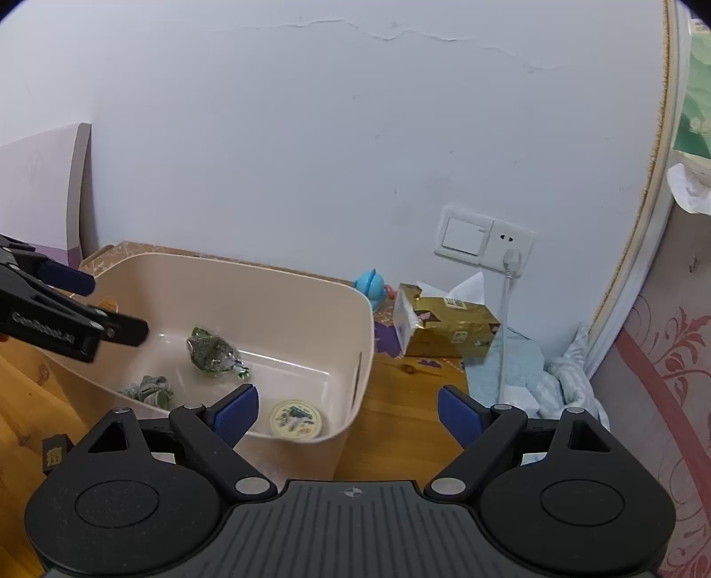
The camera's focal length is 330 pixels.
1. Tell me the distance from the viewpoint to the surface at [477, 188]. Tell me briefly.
Somewhere near 494 millimetres.
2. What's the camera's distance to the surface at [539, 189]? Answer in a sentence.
I'd estimate 474 millimetres.
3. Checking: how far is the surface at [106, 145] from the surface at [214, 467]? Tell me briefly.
approx 789 millimetres
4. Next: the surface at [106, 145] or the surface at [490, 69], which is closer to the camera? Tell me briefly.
Looks like the surface at [490, 69].
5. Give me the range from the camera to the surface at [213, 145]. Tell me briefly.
Roughly 505 millimetres from the viewpoint.
